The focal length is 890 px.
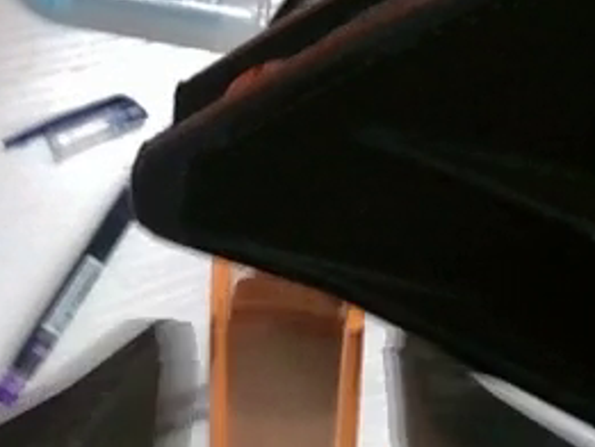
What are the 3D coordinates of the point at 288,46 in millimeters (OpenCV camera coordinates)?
(-1, -24, 121)

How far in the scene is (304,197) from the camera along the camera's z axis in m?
0.12

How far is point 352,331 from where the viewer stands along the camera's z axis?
0.468 ft

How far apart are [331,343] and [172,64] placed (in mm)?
216

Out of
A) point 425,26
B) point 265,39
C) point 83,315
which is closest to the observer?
point 425,26

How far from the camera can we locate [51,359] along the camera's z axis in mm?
312

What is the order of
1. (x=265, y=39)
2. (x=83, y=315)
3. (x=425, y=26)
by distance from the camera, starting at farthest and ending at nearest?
(x=83, y=315)
(x=265, y=39)
(x=425, y=26)

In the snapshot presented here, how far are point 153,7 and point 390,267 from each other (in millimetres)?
236

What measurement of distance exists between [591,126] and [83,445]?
67 mm

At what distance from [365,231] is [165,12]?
23.4cm

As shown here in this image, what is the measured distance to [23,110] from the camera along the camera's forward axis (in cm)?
32.1

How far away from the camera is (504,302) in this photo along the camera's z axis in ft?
0.37

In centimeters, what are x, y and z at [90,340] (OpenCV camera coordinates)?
(-7.3, 4.2, 31.7)

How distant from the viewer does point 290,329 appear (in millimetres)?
143

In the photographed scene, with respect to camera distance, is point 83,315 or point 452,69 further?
point 83,315

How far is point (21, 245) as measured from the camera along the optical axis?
1.032 ft

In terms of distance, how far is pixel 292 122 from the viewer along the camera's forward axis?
0.366 ft

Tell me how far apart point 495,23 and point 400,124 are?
0.02 meters

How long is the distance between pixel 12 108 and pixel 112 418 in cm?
22.9

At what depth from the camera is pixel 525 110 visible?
10.0 cm

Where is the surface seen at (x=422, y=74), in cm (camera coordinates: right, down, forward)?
(1.4, -1.7, 10.3)

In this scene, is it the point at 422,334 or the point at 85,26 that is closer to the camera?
the point at 422,334

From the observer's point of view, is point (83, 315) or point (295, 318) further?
point (83, 315)
